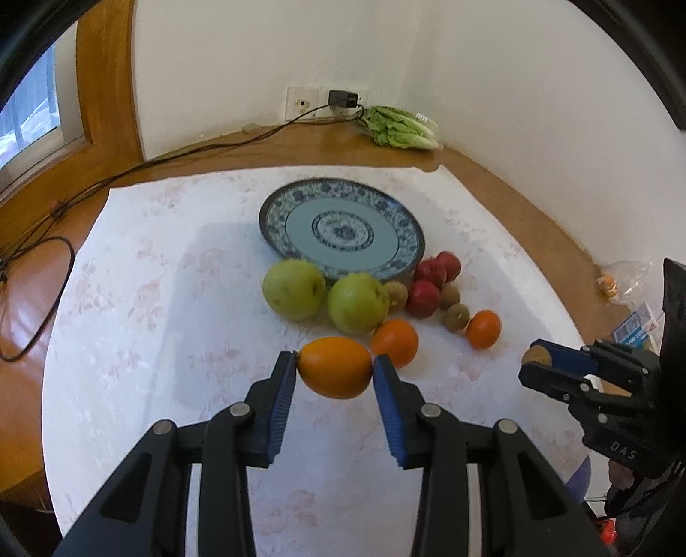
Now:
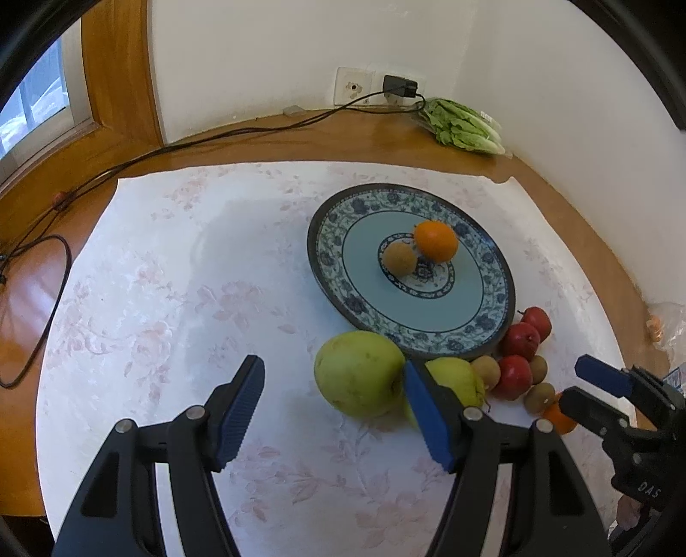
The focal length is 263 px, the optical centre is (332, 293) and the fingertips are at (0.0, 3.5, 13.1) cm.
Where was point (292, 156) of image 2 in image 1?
[250, 164]
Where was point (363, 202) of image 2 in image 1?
[302, 192]
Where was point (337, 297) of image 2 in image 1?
[280, 251]
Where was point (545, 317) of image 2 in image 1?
[453, 257]
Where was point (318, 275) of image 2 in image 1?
[267, 238]
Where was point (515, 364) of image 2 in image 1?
[422, 287]
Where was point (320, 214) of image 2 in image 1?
[269, 201]
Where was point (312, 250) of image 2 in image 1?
[262, 224]
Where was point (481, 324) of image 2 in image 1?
[394, 265]
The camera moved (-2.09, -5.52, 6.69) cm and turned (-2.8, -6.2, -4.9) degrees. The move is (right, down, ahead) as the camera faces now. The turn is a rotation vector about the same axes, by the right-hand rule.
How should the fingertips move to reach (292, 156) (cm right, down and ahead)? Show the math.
Same point in image 1: (250, 164)
Lens distortion: too large to triangulate
Depth ≈ 29.4 cm
Right of the camera ≈ -4.9 cm
Down from the camera ≈ -17.2 cm
Offset = (right, down, depth) - fingertips = (-4.9, -17.2, 29.4) - (0.0, 3.5, 13.1) = (-4.9, -20.7, 16.3) cm
Between the fingers? no
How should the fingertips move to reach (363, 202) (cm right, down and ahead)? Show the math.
Same point in image 1: (302, 192)
Lens distortion: too large to triangulate
Depth ≈ 22.5 cm
Right of the camera ≈ 2.9 cm
Down from the camera ≈ -8.3 cm
Offset = (right, down, depth) - fingertips = (2.9, -8.3, 22.5) - (0.0, 3.5, 13.1) = (2.9, -11.8, 9.4) cm
Between the fingers? no
